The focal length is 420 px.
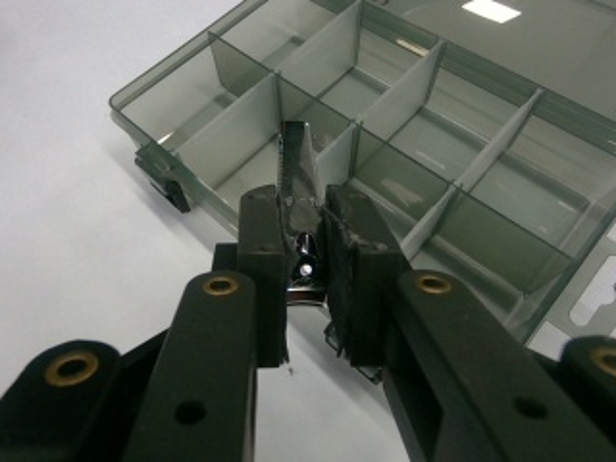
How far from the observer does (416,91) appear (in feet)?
0.70

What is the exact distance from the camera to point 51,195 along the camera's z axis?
0.22 meters

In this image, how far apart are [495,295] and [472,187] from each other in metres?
0.05

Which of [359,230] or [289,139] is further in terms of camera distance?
[289,139]

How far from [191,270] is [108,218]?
0.184 feet

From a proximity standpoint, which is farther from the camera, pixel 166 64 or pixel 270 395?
pixel 166 64

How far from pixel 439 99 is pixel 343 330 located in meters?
0.19

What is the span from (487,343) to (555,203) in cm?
17.2

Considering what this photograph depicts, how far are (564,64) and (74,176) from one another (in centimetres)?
28.0

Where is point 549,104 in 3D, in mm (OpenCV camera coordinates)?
(102, -53, 186)

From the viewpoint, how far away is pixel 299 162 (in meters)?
0.11

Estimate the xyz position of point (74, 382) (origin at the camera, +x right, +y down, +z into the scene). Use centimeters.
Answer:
(-3.2, 2.1, 5.5)

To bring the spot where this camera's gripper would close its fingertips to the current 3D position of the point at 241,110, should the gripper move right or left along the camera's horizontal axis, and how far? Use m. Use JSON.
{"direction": "left", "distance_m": 0.030}

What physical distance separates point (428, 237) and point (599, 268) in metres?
0.06

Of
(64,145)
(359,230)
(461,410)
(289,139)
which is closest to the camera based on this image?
(461,410)

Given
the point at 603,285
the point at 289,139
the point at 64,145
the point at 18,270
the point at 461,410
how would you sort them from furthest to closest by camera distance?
1. the point at 64,145
2. the point at 18,270
3. the point at 603,285
4. the point at 289,139
5. the point at 461,410

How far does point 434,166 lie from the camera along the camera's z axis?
21.7 centimetres

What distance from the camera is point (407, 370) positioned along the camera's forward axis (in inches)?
3.02

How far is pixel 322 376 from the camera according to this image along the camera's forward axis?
0.17 metres

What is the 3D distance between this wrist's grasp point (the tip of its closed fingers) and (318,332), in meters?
0.08

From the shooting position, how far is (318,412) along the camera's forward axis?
166 mm

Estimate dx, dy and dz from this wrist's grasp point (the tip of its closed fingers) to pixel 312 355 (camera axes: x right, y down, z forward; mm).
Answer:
(3, 44, 64)

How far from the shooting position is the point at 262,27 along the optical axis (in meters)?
0.23

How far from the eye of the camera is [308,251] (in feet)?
0.33

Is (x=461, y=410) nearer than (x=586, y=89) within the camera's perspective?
Yes

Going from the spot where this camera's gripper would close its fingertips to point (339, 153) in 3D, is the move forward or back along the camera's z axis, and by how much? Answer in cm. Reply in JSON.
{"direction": "forward", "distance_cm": 7.1}

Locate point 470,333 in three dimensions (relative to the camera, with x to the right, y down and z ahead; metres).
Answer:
(0.024, 0.016, 0.065)
